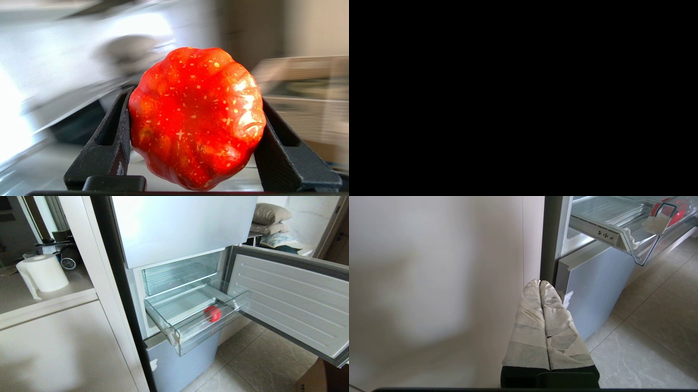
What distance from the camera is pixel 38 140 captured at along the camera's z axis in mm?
552
